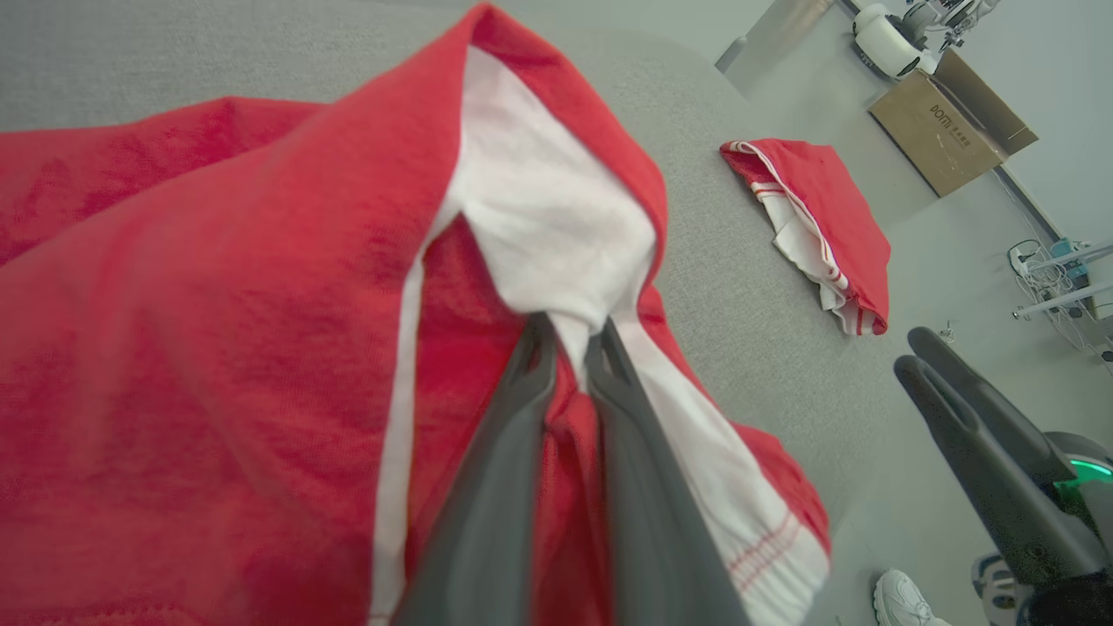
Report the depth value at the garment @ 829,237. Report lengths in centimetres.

Roughly 36.5 cm.

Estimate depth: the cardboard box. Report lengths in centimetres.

Roughly 170.4 cm.

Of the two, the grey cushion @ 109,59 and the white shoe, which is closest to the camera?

The grey cushion.

